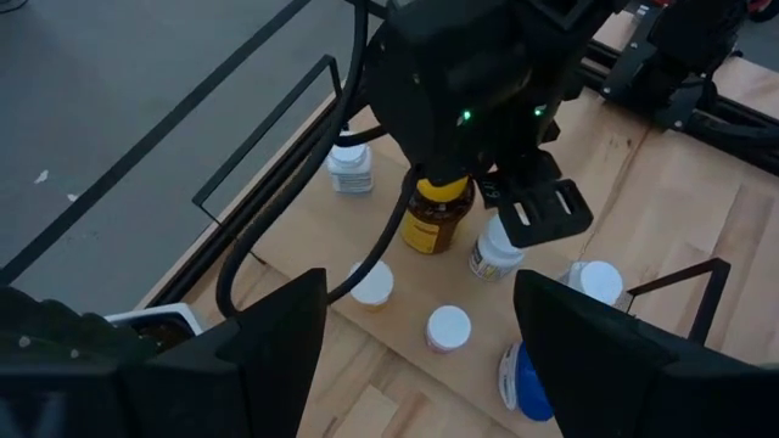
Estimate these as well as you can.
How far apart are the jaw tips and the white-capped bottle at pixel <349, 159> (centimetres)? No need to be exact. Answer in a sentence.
I estimate 33 cm.
